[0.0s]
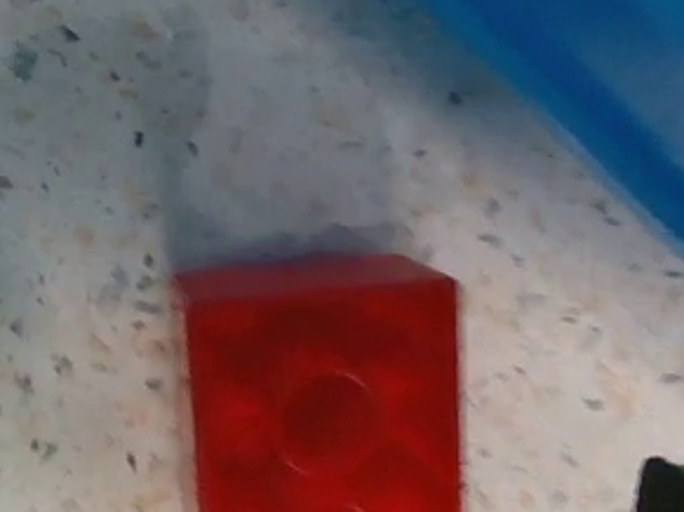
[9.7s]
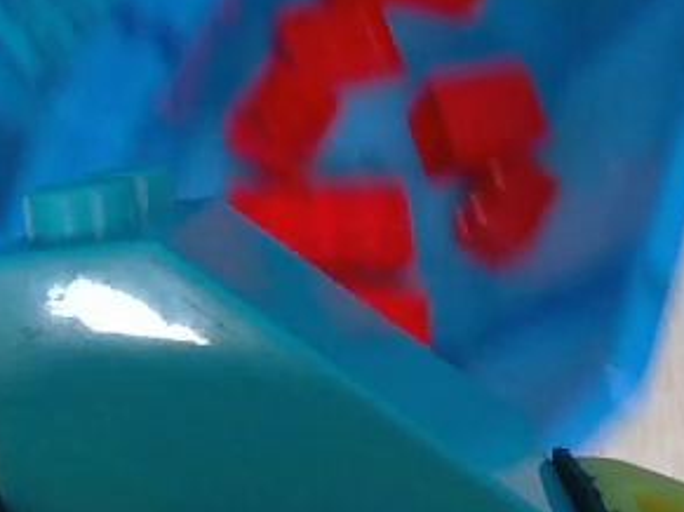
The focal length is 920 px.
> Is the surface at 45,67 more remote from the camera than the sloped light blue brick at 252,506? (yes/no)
yes
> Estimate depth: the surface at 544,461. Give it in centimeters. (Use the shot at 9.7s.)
9.2
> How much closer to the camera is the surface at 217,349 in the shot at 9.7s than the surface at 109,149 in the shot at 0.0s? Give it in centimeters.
4.3
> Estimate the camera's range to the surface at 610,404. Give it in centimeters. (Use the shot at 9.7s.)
23.4
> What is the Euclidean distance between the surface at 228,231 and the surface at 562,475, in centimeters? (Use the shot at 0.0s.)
6.3
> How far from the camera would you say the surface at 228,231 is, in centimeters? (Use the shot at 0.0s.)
12.2
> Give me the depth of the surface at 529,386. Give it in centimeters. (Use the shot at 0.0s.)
13.8
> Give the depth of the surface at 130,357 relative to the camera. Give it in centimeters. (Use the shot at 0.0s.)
12.1
